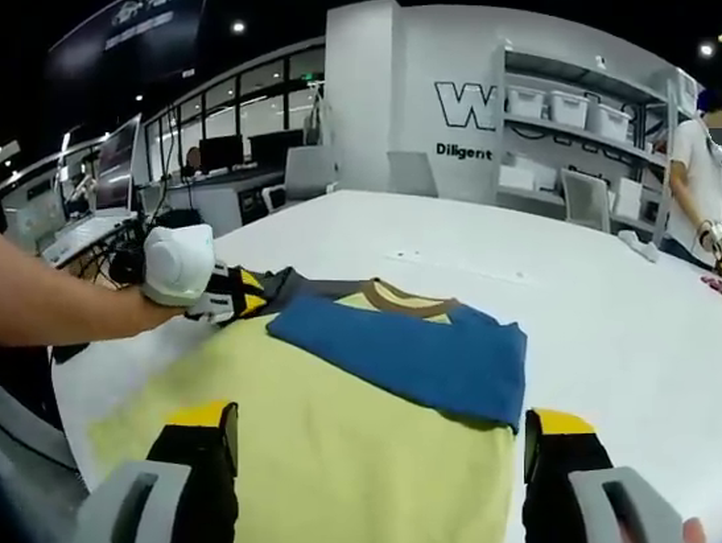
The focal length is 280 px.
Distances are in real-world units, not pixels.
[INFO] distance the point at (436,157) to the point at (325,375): 8.3ft
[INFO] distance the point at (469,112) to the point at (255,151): 8.4ft
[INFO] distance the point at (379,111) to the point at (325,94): 1.8ft
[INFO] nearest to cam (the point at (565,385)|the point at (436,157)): The point at (565,385)
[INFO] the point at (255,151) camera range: 10.4ft
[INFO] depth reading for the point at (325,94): 7.3ft
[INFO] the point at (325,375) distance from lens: 0.8ft
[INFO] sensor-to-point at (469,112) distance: 6.9ft
